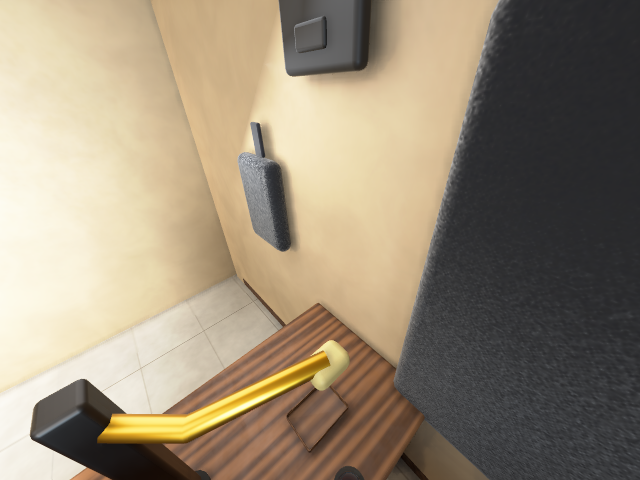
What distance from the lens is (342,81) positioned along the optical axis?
0.668m

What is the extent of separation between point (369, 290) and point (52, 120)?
82.28 inches

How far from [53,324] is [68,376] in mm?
428

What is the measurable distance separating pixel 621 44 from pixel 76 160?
2354 mm

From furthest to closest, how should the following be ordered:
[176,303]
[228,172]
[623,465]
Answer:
[176,303]
[228,172]
[623,465]

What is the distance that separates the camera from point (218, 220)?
2.359 metres

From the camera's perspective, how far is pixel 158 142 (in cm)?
179.4

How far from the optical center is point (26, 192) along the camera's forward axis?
1457 millimetres

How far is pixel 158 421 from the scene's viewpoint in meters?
0.417

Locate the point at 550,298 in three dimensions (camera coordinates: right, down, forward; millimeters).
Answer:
(423, 107, 431)

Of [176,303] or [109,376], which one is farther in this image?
[176,303]

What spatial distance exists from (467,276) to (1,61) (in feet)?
7.715

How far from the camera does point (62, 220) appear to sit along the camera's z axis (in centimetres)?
161.2

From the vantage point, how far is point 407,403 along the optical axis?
91.3 centimetres

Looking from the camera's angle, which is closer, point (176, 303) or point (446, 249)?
point (446, 249)

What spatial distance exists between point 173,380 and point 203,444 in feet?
4.019

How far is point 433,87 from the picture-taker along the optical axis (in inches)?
19.94

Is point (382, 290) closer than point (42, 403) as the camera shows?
No

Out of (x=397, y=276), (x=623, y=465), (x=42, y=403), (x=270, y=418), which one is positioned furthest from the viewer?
(x=270, y=418)

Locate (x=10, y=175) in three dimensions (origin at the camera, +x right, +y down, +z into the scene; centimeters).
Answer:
(-183.6, -38.3, 139.1)

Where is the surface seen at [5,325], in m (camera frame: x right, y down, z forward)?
(-2.185, 0.594, 1.629)

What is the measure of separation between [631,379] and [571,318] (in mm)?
119

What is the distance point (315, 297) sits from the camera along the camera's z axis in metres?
1.371
